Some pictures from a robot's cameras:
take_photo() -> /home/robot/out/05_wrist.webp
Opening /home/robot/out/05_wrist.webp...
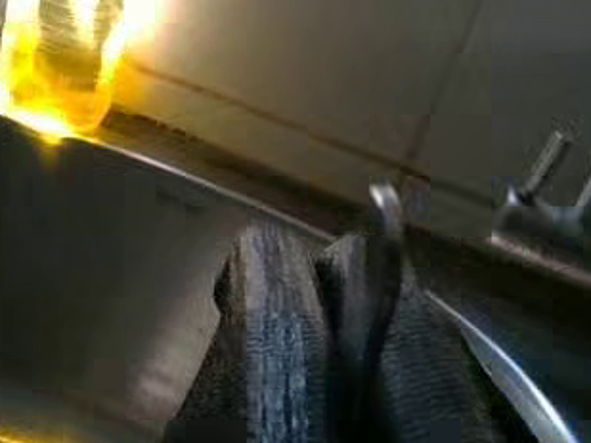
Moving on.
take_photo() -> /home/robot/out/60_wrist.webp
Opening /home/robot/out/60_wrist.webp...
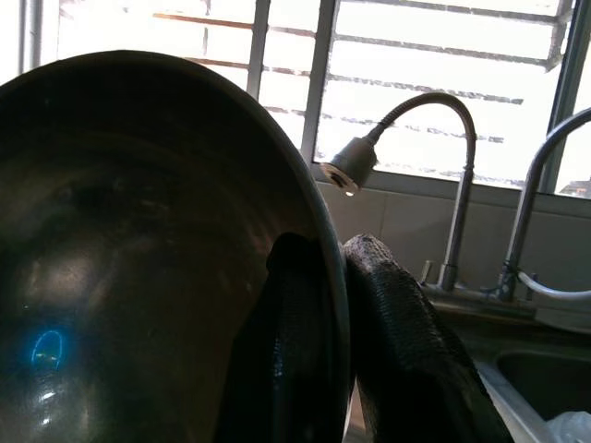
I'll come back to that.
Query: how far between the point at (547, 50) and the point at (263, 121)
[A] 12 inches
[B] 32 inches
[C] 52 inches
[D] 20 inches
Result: B
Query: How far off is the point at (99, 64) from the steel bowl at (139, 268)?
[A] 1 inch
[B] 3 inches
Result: B
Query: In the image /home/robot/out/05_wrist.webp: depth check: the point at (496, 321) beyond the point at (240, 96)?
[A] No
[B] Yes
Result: A
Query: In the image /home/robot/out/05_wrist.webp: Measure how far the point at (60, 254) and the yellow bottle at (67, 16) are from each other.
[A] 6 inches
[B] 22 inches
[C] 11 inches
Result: A
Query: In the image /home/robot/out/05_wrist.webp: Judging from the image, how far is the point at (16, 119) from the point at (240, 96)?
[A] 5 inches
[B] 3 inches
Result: A
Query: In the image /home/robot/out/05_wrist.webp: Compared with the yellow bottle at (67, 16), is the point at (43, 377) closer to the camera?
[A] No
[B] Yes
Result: A
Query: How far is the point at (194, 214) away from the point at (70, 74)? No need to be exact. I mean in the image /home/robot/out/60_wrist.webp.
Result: 2 inches
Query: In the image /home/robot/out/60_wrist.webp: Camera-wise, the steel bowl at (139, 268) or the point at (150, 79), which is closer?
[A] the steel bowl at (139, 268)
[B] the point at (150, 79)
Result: B
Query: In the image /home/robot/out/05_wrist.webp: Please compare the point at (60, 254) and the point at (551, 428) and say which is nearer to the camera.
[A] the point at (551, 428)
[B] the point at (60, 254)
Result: A
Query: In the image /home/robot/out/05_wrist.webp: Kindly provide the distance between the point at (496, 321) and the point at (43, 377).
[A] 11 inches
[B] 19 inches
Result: A
